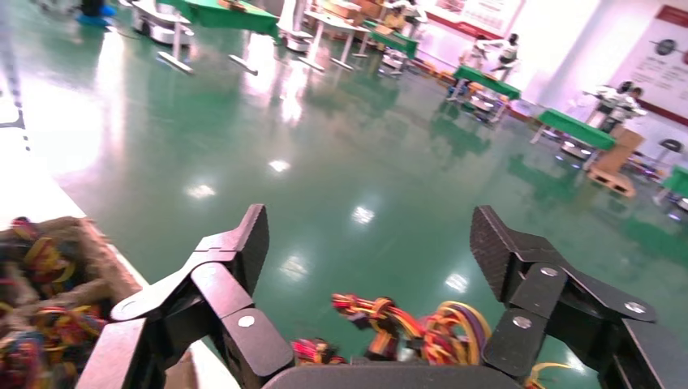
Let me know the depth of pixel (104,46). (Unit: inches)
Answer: Approximately 124.3 in.
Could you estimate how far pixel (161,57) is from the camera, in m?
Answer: Its depth is about 3.369 m.
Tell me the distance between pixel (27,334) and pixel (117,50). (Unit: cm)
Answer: Just about 369.4 cm.
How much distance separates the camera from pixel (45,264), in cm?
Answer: That's 40.2 cm.
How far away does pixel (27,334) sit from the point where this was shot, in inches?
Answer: About 12.4 in from the camera.
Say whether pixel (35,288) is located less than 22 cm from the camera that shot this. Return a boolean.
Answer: false
